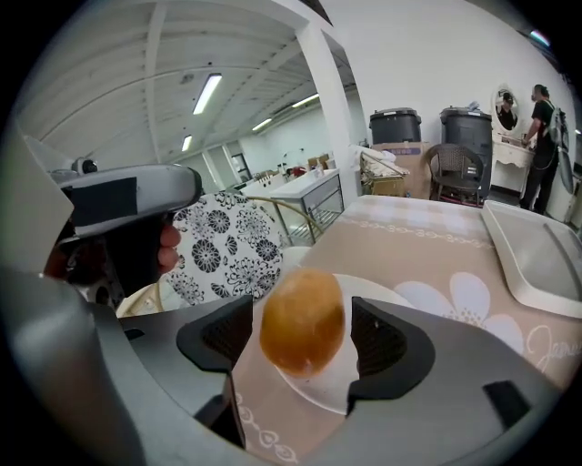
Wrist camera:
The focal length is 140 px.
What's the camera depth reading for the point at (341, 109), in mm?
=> 1118 millimeters.
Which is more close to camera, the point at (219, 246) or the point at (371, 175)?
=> It's the point at (219, 246).
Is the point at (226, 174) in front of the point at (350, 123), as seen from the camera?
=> no
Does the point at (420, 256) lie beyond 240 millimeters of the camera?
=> no
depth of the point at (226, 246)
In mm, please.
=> It's about 409 millimeters away.
